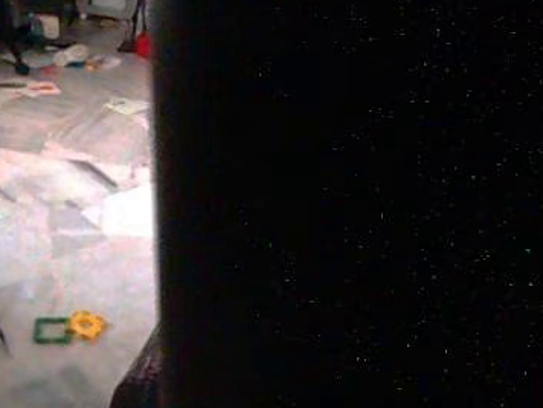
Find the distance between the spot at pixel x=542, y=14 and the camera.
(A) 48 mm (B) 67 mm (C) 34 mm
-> B
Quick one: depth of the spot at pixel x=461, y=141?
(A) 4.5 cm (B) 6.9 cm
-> B
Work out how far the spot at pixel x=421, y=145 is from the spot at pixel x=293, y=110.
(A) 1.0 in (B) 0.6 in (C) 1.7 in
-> B
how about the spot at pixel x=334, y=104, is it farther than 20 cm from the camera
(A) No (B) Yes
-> A
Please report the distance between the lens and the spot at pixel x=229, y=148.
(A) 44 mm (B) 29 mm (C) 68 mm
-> C
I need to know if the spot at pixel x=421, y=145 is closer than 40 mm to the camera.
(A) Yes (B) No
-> B
